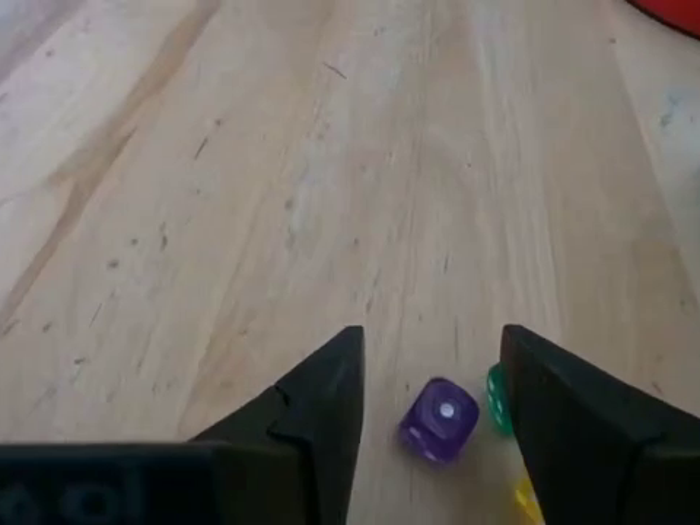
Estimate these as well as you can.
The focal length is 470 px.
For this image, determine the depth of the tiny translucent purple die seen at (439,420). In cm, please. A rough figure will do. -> ~10 cm.
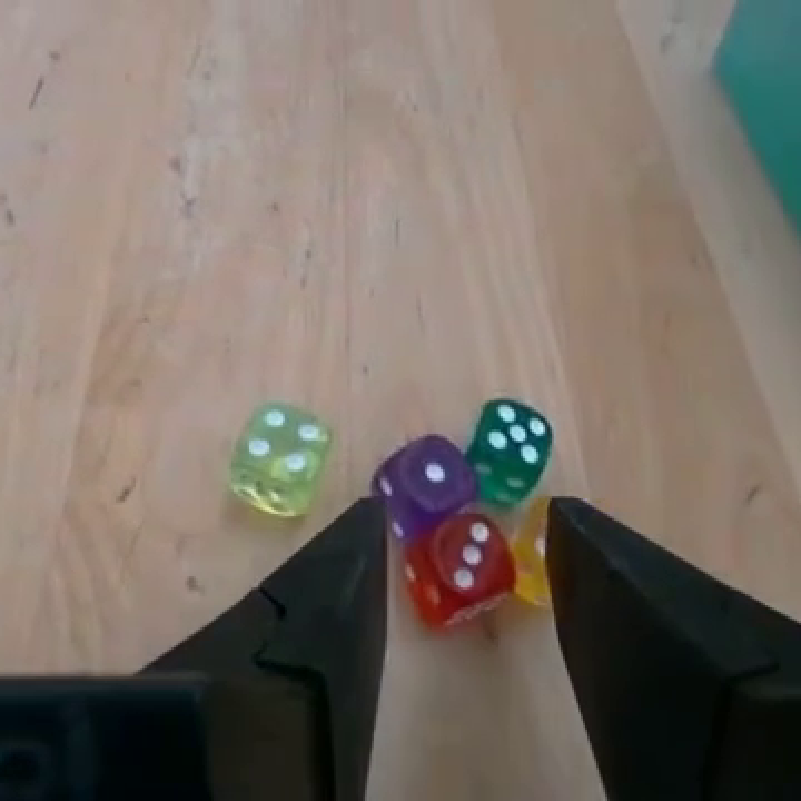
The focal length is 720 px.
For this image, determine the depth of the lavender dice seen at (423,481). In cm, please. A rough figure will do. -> ~12 cm.
